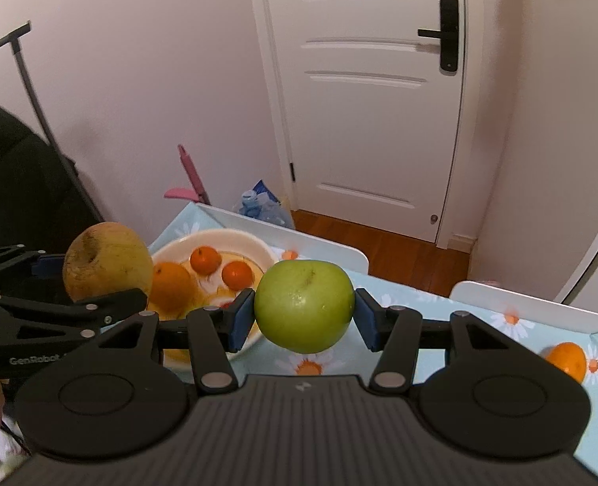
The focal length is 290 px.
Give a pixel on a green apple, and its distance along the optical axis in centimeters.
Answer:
(304, 305), 11.8 centimeters

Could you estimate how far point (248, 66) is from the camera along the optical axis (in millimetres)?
1039

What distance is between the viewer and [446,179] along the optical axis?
1.092 metres

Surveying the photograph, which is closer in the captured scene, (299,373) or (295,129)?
(299,373)

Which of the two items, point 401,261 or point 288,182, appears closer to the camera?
point 401,261

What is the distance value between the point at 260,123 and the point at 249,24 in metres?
0.458

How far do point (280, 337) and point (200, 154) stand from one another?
1011mm

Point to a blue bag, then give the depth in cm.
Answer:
(262,205), 101.1 cm

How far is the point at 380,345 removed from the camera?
0.326 feet

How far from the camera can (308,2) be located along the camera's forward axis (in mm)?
836

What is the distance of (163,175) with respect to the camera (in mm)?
880

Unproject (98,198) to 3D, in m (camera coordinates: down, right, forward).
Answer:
(-0.115, -0.565, 0.683)

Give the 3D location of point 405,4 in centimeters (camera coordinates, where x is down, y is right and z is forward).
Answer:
(-78.9, 35.7, 69.6)

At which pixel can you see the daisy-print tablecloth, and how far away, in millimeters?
(417,298), 314 millimeters

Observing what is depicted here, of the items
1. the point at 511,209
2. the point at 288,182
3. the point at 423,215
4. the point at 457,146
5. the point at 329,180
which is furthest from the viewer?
the point at 288,182

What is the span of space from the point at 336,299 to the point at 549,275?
44.7cm

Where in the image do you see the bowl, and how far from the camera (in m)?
(238,238), 0.382 m

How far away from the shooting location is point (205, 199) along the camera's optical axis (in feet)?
1.991

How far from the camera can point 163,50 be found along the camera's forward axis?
2.278ft

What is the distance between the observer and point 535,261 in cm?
42.7

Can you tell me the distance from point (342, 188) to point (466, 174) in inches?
23.70
